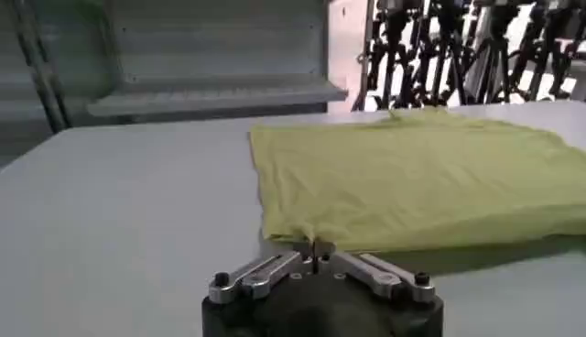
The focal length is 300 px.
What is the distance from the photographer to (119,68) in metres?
1.261

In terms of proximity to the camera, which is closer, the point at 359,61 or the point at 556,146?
the point at 556,146

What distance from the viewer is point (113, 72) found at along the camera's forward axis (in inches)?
48.86

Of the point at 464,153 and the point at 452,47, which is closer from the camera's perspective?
the point at 464,153

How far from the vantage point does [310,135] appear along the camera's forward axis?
0.533m

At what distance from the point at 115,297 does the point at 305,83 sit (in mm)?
1124

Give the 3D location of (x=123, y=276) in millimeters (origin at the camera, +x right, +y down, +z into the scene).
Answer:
(-139, 84, 243)

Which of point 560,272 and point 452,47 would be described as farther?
point 452,47

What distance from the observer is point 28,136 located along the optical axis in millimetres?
1297

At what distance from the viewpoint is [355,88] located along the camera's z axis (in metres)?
1.514

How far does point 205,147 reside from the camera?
0.489 meters

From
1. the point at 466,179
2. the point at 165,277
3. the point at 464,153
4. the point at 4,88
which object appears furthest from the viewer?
the point at 4,88

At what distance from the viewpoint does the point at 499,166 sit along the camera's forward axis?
0.427m

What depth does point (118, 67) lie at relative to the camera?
126.0cm

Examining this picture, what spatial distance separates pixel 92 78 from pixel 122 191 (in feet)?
3.063

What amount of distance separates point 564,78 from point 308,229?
66.05 inches

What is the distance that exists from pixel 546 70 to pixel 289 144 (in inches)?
61.97

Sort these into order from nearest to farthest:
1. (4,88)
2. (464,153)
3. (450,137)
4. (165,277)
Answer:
(165,277)
(464,153)
(450,137)
(4,88)

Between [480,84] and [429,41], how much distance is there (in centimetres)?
43.8

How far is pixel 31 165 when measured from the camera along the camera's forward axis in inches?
16.94

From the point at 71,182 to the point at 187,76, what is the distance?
3.472 feet

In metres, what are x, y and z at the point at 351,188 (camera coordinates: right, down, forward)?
(0.070, 0.020, 0.371)

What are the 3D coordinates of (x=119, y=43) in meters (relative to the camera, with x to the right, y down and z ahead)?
(-0.715, -0.527, 1.228)
